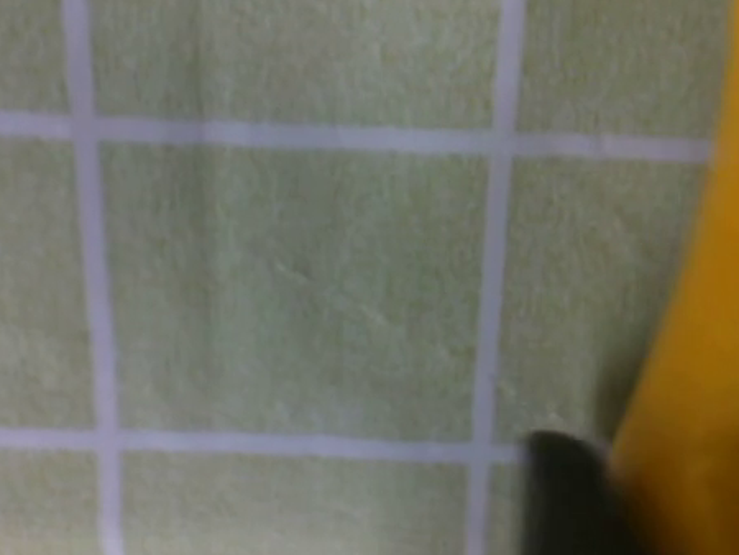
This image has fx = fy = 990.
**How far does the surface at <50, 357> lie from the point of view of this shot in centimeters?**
14.2 cm.

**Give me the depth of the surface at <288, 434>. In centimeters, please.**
14.5 cm.

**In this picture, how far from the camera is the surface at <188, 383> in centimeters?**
14.3 cm.

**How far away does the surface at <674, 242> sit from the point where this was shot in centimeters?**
13.7 cm.

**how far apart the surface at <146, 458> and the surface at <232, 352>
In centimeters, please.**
2.3 cm.

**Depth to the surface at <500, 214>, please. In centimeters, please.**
13.6 cm.

